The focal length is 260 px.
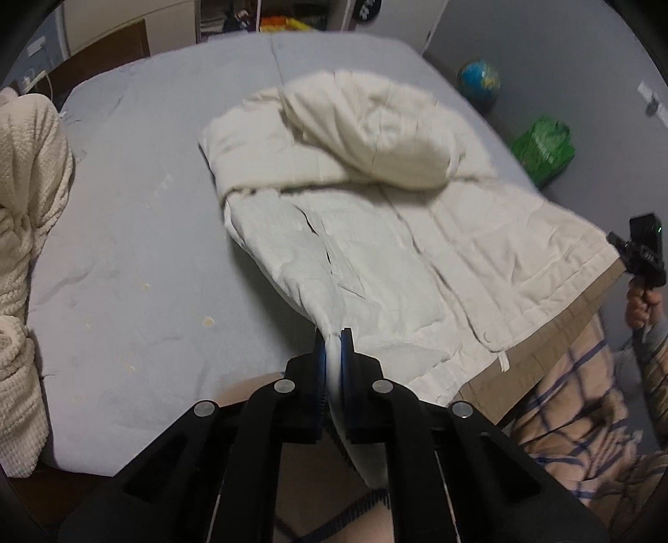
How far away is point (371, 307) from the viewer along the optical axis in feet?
0.91

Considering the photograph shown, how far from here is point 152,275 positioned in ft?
0.92

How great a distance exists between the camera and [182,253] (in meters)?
0.30

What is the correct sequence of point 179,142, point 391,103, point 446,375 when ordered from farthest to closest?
1. point 179,142
2. point 391,103
3. point 446,375

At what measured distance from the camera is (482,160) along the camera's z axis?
42.2 cm

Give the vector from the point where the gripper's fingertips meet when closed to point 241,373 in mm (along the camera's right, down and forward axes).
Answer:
(-102, 77, 126)

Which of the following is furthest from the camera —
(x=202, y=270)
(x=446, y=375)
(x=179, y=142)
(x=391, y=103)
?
(x=179, y=142)

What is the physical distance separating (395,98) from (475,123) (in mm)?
433

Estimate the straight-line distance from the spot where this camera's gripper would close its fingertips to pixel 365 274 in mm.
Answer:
178

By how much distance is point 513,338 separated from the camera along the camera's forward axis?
0.947 feet

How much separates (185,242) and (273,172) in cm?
15.2

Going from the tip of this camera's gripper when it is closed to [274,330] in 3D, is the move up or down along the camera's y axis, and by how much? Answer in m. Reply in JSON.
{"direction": "down", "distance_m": 0.032}

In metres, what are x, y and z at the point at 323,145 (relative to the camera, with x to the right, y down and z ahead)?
(-0.013, -0.179, 0.332)

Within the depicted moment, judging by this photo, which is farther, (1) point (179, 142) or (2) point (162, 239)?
(1) point (179, 142)

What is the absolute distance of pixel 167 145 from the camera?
380 millimetres

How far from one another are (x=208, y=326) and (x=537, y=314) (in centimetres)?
47.0

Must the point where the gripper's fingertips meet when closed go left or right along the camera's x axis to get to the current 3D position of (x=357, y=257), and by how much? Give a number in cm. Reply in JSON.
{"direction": "right", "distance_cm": 3.0}

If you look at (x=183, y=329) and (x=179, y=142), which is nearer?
(x=183, y=329)

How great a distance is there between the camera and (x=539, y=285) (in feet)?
1.09

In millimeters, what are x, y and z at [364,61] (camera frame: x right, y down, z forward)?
(101, -689, 624)

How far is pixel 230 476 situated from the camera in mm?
43

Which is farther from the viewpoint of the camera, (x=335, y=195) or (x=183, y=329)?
(x=335, y=195)

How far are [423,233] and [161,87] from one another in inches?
30.59

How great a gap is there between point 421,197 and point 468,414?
37.2 cm

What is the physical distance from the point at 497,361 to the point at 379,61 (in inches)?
35.97

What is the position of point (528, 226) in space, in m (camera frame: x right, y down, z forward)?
(0.390, -0.093, 0.397)

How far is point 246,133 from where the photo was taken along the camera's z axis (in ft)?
1.17
